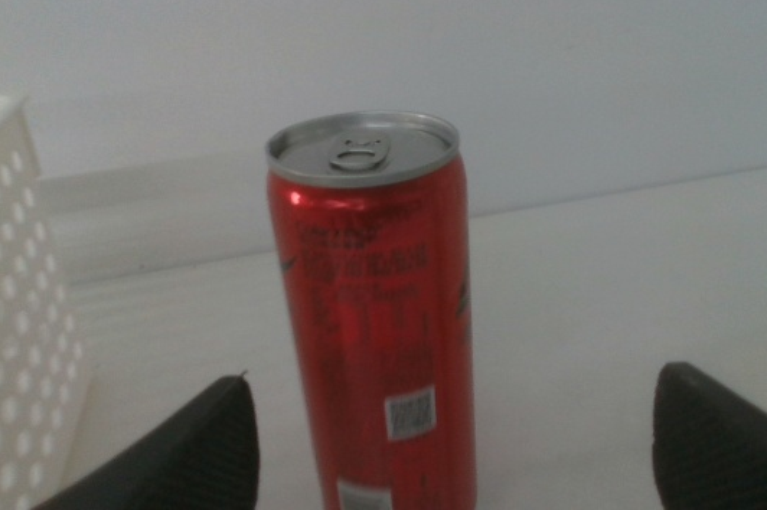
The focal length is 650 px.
Left or right: where is the can relative to the jaws?
A. left
B. right
Answer: A
How far forward of the tool tip is the can, along the tool axis?
A. 0.7 cm
B. 1.2 cm
C. 2.3 cm
D. 4.2 cm
Answer: D
